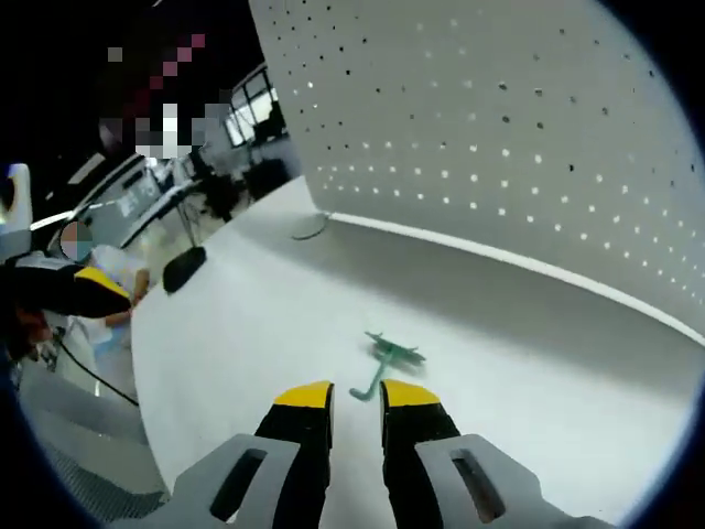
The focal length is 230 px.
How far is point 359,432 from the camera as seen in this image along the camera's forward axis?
0.117 meters

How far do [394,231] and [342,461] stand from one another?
0.225 m

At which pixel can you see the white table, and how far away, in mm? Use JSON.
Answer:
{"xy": [242, 332], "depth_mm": 200}

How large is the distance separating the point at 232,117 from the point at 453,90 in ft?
18.043

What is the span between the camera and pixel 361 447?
0.360 feet

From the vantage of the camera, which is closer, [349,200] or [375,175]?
[375,175]

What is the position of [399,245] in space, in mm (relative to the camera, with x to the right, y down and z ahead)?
(44, -28, 238)

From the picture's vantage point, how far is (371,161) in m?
0.213

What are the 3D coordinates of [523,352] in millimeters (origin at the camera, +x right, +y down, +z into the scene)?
(115, 55, 124)

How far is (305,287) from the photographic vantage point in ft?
0.744

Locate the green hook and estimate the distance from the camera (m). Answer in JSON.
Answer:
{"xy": [387, 359], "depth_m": 0.149}

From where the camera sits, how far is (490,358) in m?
0.129

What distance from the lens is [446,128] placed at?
0.145m

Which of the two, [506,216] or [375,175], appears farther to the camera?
[375,175]

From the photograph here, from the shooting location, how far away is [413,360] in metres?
0.145

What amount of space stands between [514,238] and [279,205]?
390mm

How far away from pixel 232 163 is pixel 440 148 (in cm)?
520.3

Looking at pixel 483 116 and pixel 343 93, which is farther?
pixel 343 93

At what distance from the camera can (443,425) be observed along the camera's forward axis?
60 millimetres
